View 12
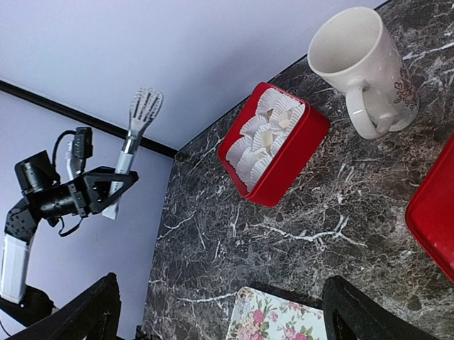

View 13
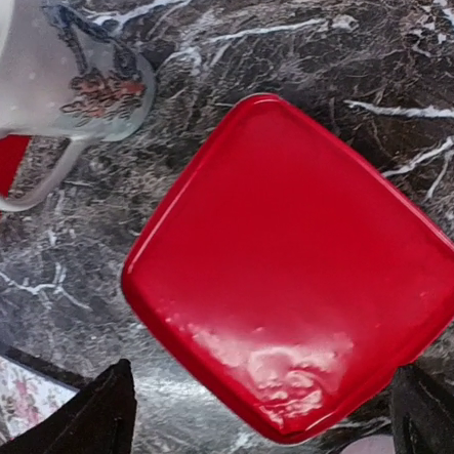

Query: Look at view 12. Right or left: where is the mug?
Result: right
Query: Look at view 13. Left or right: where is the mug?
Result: left
